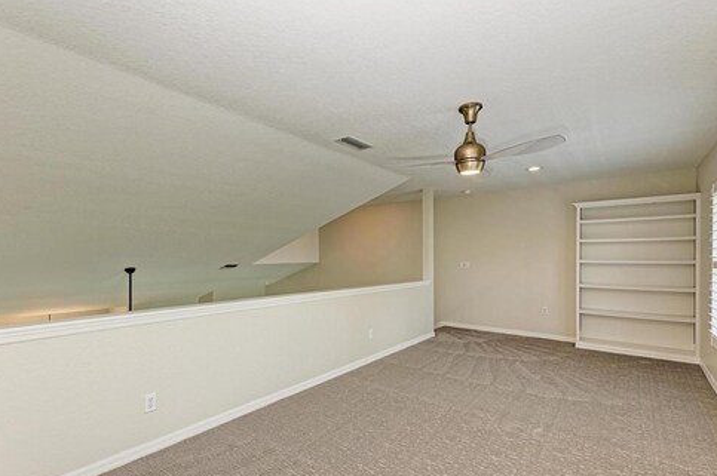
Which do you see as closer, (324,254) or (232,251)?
(232,251)

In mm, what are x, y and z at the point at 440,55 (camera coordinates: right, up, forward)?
(434, 977, 2115)

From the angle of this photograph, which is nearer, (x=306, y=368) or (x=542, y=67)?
(x=542, y=67)

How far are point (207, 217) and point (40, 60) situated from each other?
224 centimetres

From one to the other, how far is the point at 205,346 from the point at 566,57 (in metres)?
3.08

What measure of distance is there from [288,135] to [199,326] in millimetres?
1736

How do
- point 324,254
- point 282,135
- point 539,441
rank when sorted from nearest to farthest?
point 539,441 < point 282,135 < point 324,254

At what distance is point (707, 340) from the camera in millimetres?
4267

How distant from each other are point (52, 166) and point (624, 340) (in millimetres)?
6600

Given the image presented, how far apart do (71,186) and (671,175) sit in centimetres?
666

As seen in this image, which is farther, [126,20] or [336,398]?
[336,398]

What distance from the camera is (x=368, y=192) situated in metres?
4.92

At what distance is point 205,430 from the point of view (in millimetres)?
2857

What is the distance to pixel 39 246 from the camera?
332 centimetres

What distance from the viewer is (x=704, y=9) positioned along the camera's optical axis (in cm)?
179

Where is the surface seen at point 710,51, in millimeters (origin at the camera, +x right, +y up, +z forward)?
(1897, 1005, 2167)

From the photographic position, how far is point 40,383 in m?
2.10

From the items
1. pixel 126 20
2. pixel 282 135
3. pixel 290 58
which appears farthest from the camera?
pixel 282 135

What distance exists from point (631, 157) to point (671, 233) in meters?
1.44

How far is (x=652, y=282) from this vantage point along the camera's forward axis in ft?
16.8

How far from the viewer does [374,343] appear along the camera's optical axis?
4.81 meters

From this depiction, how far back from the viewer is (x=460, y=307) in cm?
690

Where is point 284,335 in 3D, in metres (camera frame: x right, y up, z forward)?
(-0.72, -0.95, 3.62)
